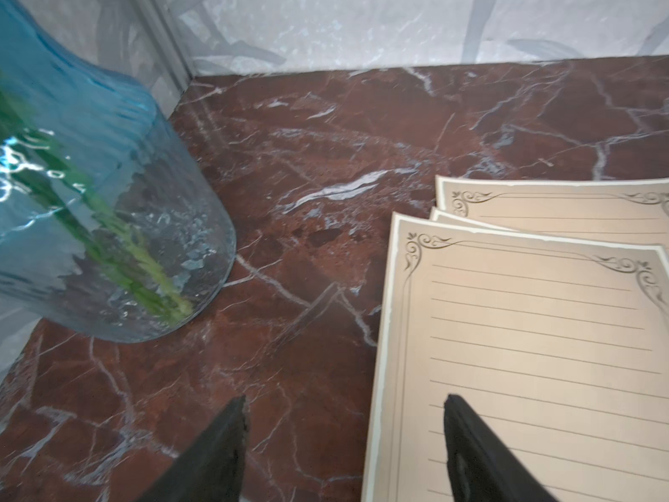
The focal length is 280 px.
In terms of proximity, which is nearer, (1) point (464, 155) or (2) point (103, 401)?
(2) point (103, 401)

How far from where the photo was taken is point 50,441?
177 millimetres

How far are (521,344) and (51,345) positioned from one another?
0.316 m

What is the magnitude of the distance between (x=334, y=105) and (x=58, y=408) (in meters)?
0.328

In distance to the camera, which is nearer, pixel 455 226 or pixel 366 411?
pixel 366 411

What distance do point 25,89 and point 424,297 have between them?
0.214m

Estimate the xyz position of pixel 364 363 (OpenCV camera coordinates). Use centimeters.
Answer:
(1.9, 6.5, 17.6)

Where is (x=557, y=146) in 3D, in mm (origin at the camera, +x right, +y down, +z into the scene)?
(201, -88, 246)

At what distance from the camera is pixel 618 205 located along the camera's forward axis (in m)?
0.207

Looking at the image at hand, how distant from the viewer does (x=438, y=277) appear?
19.6cm

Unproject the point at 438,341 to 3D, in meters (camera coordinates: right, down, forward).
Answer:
(0.065, 0.053, 0.175)

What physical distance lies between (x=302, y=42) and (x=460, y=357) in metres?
0.387

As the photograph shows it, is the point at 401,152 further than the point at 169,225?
Yes

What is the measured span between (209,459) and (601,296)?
0.750 ft

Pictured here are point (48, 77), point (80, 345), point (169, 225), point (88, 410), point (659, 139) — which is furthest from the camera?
point (659, 139)

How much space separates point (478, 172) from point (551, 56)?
0.241 metres

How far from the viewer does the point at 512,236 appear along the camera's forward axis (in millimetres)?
205

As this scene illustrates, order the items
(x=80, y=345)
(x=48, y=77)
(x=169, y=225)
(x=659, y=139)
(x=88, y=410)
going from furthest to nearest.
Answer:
(x=659, y=139) → (x=80, y=345) → (x=88, y=410) → (x=169, y=225) → (x=48, y=77)

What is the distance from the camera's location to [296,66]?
38.9 cm

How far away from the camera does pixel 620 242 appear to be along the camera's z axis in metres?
0.193

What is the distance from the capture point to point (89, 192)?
12.5 cm

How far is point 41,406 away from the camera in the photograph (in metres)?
0.189

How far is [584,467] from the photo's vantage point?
0.137 m
